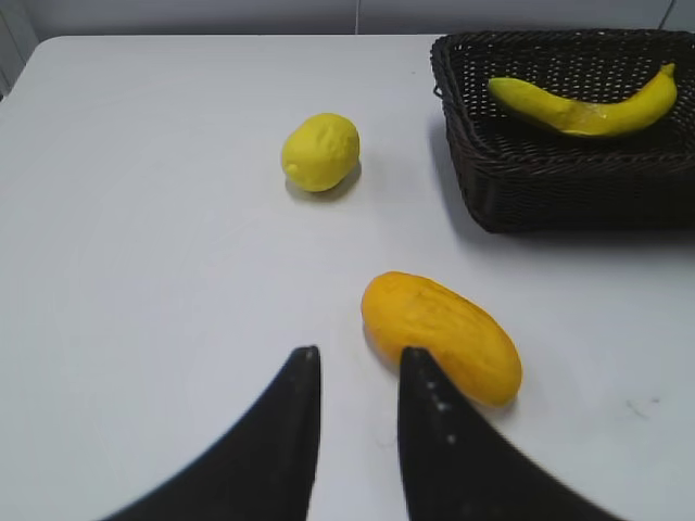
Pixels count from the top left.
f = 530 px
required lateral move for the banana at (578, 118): right
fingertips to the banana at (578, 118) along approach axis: 36.5 cm
